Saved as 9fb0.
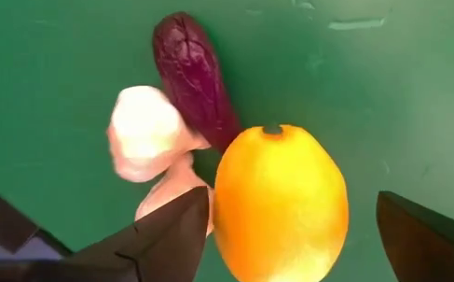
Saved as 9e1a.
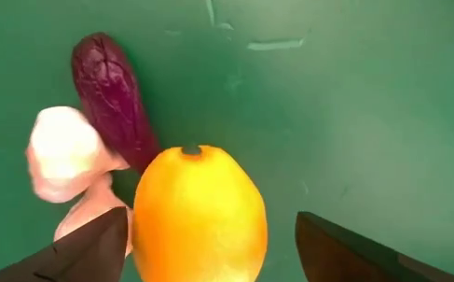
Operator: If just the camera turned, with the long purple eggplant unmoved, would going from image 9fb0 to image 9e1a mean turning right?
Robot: yes
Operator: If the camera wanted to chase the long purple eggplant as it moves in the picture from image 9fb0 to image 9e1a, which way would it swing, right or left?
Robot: left
